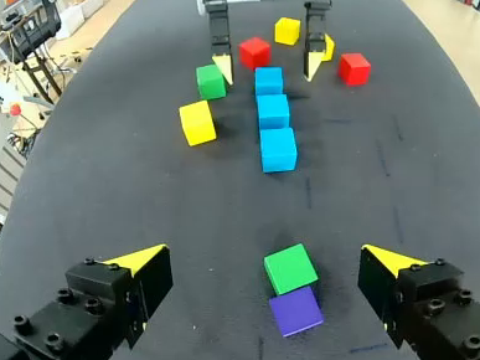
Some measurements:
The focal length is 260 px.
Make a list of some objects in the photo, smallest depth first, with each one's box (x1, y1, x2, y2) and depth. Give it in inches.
1. purple cube: [269, 287, 324, 338], 6.1 in
2. green cube: [264, 243, 318, 295], 6.8 in
3. blue cube: [260, 128, 298, 173], 9.1 in
4. yellow cube: [179, 101, 216, 146], 9.7 in
5. blue cube: [257, 94, 290, 130], 10.1 in
6. blue cube: [256, 67, 284, 96], 11.0 in
7. green cube: [196, 65, 226, 101], 11.3 in
8. red cube: [339, 53, 371, 86], 11.9 in
9. red cube: [239, 37, 272, 71], 12.3 in
10. yellow cube: [275, 17, 301, 46], 14.0 in
11. white box: [56, 5, 84, 40], 73.9 in

